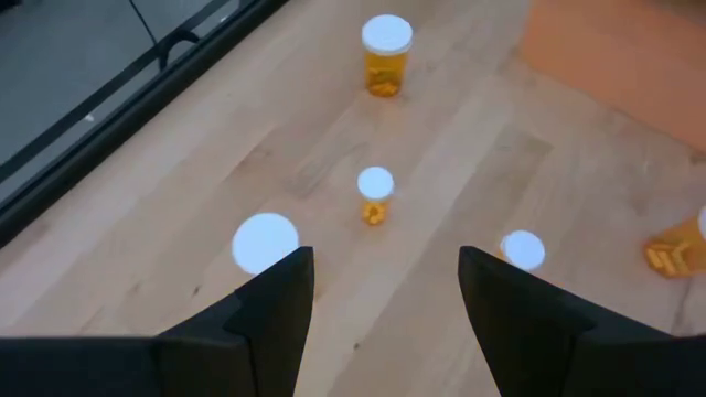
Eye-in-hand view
Should the gripper be moved down or up in the picture so that it moves away from the small bottle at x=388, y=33?
1. up
2. down
2. down
Which side should the gripper move toward to increase its distance from the round white cap at x=521, y=246?
1. right
2. left
2. left
Which direction, right or left, would a robot push the round white cap at x=521, y=246 to get it to the small bottle?
1. right
2. left
2. left
Is advancing the gripper 8 cm too little to take its fingertips up to the round white cap at x=521, y=246?
1. Yes
2. No
1. Yes
